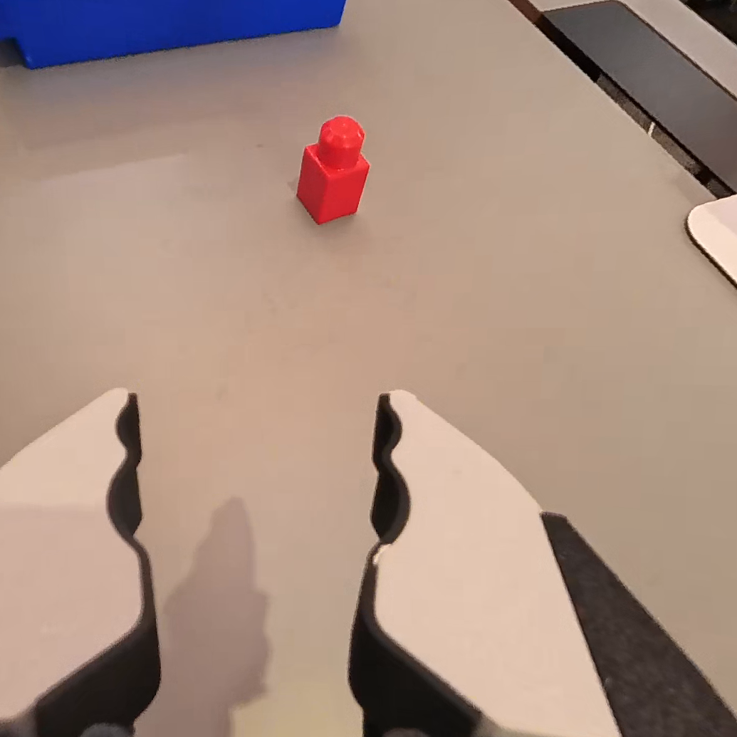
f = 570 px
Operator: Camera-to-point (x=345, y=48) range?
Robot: ~0.526m.
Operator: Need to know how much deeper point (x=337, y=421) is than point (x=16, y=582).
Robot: ~0.256m.
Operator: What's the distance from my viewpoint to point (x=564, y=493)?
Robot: ~0.331m.
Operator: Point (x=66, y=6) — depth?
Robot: ~0.403m.
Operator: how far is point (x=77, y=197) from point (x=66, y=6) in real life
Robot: ~0.145m.
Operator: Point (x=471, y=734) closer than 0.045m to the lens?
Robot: No.
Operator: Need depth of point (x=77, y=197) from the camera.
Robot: ~0.367m.
